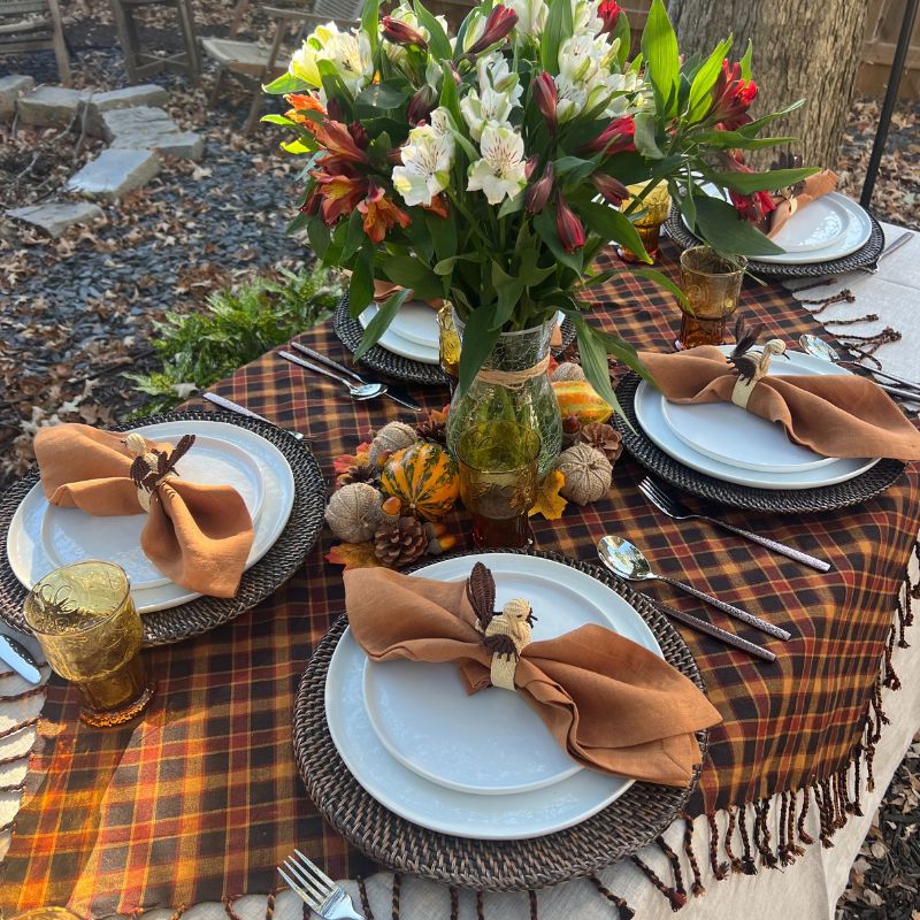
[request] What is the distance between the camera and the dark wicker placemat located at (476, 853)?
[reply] 85.2 cm
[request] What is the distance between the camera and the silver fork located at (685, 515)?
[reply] 115.6 cm
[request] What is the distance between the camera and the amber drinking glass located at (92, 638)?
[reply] 93.2 cm
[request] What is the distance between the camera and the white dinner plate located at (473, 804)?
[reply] 87.5 cm
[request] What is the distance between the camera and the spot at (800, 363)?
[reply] 131.8 cm
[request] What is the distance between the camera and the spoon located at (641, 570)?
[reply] 109.1 cm
